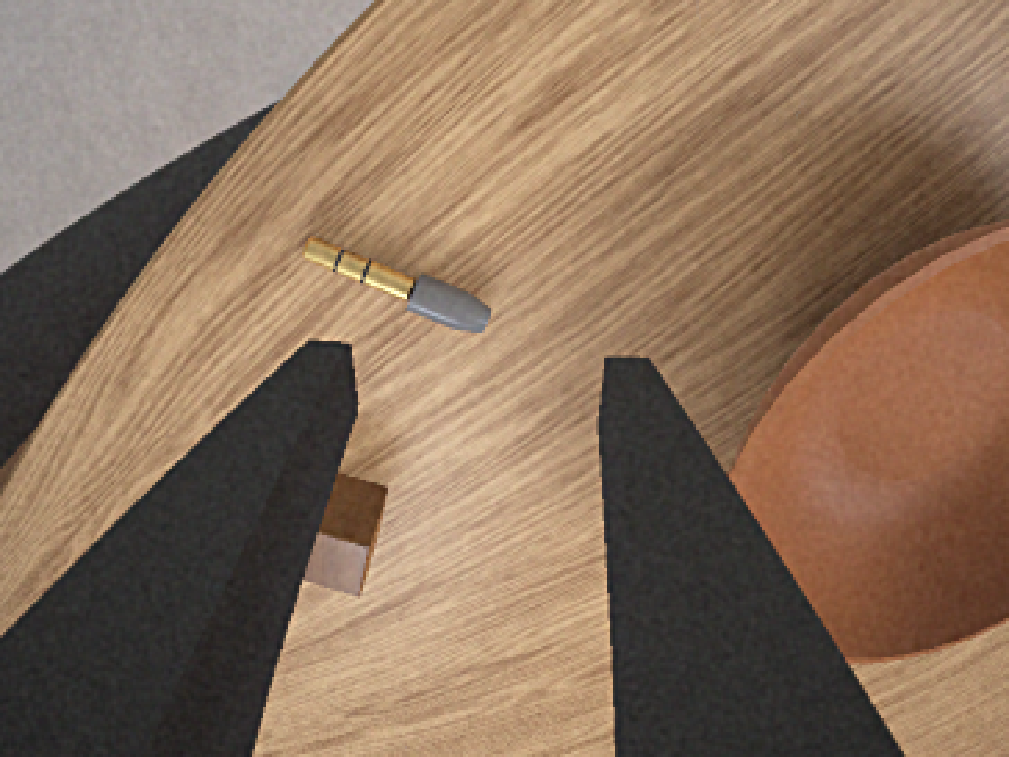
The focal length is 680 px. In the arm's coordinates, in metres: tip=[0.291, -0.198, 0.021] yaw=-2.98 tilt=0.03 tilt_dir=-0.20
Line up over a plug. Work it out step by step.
Plug: pixel (422, 295)
Going straight down, the gripper lands at: (502, 259)
Gap right in the picture ≈ -0.018 m
Gap up in the picture ≈ -0.006 m
Picture right, in the arm's axes = (cos(yaw), sin(yaw)) = (cos(-2.98), sin(-2.98)) = (-0.987, -0.161)
Picture up, in the arm's axes = (-sin(yaw), cos(yaw)) = (0.161, -0.987)
Move = gap right × picture right + gap up × picture up = -0.018 × (-0.987, -0.161) + (-0.006) × (0.161, -0.987) = (0.017, 0.009) m
Goal = tip + move = (0.291, -0.198) + (0.017, 0.009) = (0.308, -0.189) m
Length of the move = √(0.017² + 0.009²) = 0.019 m
Lined up to begin with (within 0.02 m)? 0.019 < 0.02, so yes
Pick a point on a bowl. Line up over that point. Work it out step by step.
Bowl: pixel (974, 428)
Going straight down, the gripper lands at: (502, 259)
Gap right in the picture ≈ 0.152 m
Gap up in the picture ≈ -0.047 m
Picture right, in the arm's axes = (cos(yaw), sin(yaw)) = (cos(-2.98), sin(-2.98)) = (-0.987, -0.161)
Picture up, in the arm's axes = (-sin(yaw), cos(yaw)) = (0.161, -0.987)
Move = gap right × picture right + gap up × picture up = 0.152 × (-0.987, -0.161) + (-0.047) × (0.161, -0.987) = (-0.158, 0.022) m
Goal = tip + move = (0.291, -0.198) + (-0.158, 0.022) = (0.133, -0.176) m
Length of the move = √((-0.158)² + 0.022²) = 0.160 m
Lined up to begin with (within 0.02 m)? 0.160 ≥ 0.02, so no
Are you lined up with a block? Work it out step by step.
Block: pixel (347, 536)
Going straight down, the gripper lands at: (502, 259)
Gap right in the picture ≈ -0.042 m
Gap up in the picture ≈ -0.080 m
Picture right, in the arm's axes = (cos(yaw), sin(yaw)) = (cos(-2.98), sin(-2.98)) = (-0.987, -0.161)
Picture up, in the arm's axes = (-sin(yaw), cos(yaw)) = (0.161, -0.987)
Move = gap right × picture right + gap up × picture up = -0.042 × (-0.987, -0.161) + (-0.080) × (0.161, -0.987) = (0.029, 0.086) m
Goal = tip + move = (0.291, -0.198) + (0.029, 0.086) = (0.320, -0.112) m
Length of the move = √(0.029² + 0.086²) = 0.091 m
Lined up (within 0.02 m)? 0.091 ≥ 0.02, so no
